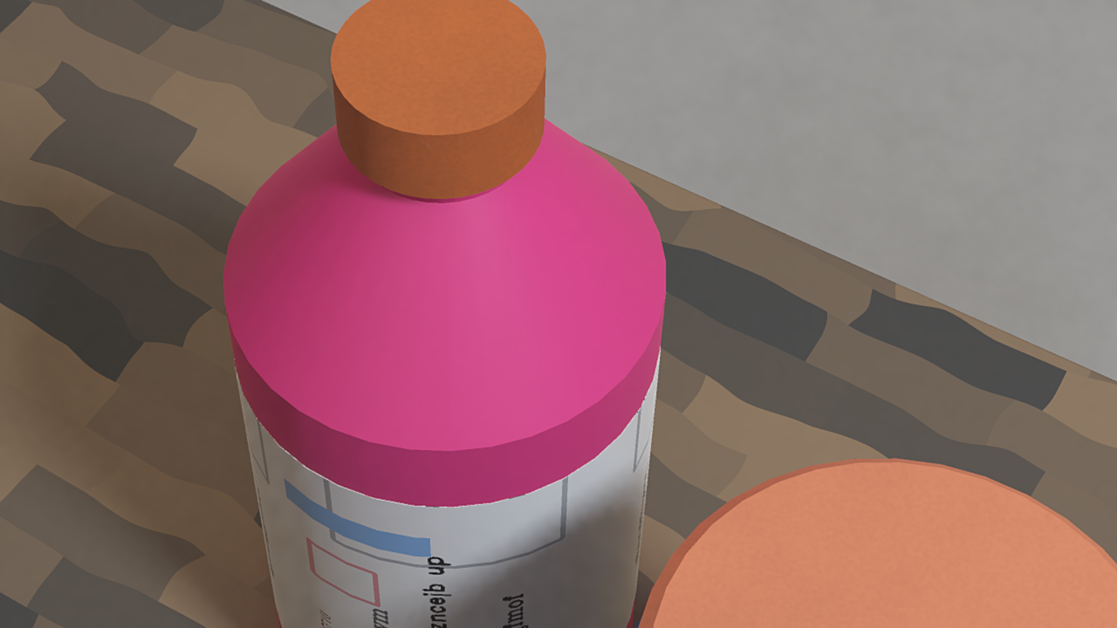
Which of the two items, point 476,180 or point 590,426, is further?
point 590,426

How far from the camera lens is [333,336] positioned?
30.0 centimetres

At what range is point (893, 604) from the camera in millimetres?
270

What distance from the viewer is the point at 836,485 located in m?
0.282

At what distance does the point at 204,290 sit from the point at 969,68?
1403 mm

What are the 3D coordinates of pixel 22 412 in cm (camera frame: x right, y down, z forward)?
(-11.3, 2.1, 43.3)

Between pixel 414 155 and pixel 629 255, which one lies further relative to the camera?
pixel 629 255

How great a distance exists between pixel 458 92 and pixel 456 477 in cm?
6.0

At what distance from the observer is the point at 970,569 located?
10.79 inches

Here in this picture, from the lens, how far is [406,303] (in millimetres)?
295

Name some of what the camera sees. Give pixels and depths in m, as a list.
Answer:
- bottle (447, 342): 0.297 m

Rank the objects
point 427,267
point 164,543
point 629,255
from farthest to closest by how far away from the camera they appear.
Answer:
1. point 164,543
2. point 629,255
3. point 427,267

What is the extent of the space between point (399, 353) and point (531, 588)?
60 mm

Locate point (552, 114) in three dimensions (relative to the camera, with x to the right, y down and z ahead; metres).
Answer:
(-0.005, -0.168, 1.728)

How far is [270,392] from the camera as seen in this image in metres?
0.309

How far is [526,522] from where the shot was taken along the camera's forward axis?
32.1cm

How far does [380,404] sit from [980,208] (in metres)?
1.425

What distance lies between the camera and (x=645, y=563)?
0.414m
